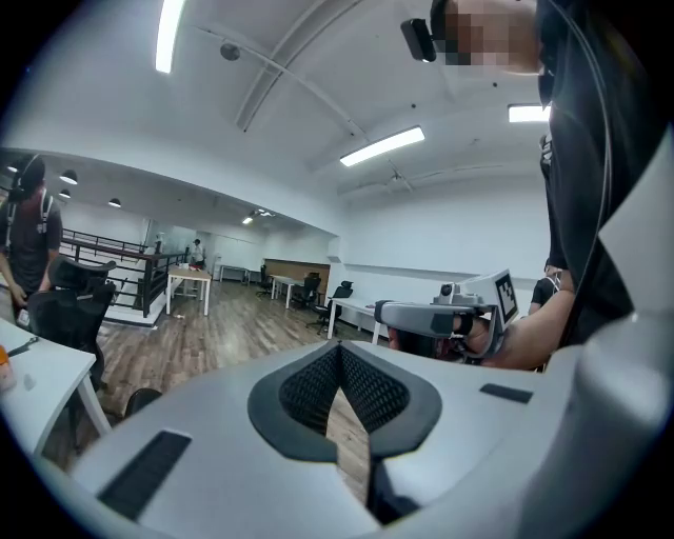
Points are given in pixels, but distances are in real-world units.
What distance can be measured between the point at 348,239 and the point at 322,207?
999 millimetres

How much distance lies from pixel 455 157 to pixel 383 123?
4.314 ft

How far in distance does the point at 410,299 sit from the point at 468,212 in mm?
1953

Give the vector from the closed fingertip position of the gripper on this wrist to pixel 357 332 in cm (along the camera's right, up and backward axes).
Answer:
(43.0, -135.4, -323.8)

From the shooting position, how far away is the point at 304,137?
2.29 meters

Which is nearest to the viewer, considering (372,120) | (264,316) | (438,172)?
(372,120)

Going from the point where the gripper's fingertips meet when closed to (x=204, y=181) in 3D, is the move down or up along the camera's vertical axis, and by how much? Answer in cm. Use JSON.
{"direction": "up", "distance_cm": 132.9}

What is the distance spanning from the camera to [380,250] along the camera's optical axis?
337.8cm

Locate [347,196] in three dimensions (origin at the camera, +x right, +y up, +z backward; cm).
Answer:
(23.6, 179.2, -378.1)

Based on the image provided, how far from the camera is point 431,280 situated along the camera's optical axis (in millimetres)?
2734

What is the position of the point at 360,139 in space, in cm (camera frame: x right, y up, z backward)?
(37.7, 209.8, -217.8)

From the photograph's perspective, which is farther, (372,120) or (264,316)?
(264,316)

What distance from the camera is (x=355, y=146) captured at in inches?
92.99

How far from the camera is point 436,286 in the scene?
2.66 metres

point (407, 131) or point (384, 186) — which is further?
point (384, 186)

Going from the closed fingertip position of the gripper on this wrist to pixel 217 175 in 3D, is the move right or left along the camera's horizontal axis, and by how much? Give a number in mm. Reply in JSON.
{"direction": "left", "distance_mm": 1839}

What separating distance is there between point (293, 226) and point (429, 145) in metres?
4.97

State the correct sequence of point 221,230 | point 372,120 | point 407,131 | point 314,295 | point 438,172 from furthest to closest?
point 221,230, point 314,295, point 438,172, point 372,120, point 407,131

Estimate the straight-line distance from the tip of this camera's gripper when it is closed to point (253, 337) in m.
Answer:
2.70

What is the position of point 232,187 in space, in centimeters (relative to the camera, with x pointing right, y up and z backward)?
(-165.0, 126.0, -209.0)

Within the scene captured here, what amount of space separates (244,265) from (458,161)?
24.252 feet

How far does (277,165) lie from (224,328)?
304.0 cm

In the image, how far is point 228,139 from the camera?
6.152 ft

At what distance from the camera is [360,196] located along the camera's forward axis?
371.1 cm

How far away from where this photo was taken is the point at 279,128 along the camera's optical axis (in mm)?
2082

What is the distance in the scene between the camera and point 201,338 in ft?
5.65

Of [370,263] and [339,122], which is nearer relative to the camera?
[339,122]
